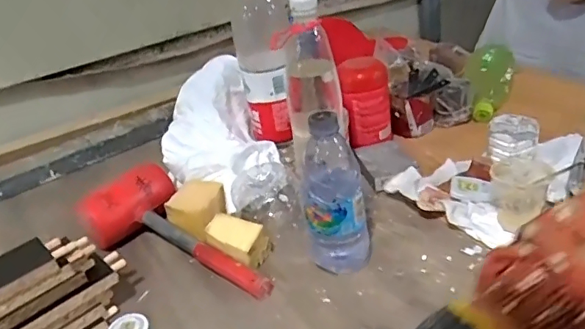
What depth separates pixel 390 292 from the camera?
0.558m

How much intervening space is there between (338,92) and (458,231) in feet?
0.736

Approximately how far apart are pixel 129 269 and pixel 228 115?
29.0 cm

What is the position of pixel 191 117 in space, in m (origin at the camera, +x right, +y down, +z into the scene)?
(-0.157, -0.073, 0.791)

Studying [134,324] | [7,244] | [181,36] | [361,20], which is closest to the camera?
[134,324]

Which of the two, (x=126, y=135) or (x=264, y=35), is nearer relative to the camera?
(x=264, y=35)

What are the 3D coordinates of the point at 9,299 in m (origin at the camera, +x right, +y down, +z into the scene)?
(-0.271, 0.130, 0.488)

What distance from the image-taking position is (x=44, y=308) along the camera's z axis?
52.9 centimetres

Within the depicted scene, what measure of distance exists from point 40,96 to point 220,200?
61.0 centimetres

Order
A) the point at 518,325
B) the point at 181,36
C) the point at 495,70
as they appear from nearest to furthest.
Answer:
the point at 518,325 < the point at 495,70 < the point at 181,36

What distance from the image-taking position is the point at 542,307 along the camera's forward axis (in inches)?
7.63

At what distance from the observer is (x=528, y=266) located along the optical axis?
209 mm

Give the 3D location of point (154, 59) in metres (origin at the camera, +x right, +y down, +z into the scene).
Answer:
(-0.307, -0.233, 1.133)

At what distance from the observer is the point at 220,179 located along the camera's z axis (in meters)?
0.700

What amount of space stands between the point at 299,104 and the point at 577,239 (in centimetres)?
45.8

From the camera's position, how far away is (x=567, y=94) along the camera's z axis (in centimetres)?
86.4

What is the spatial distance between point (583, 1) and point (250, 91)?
0.842 m

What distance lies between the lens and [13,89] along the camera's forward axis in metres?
1.054

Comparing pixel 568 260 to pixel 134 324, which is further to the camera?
pixel 134 324

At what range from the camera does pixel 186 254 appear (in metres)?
0.662

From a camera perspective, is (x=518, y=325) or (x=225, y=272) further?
(x=225, y=272)

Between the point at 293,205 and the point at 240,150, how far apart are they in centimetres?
11.9

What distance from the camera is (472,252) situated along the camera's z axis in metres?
0.588
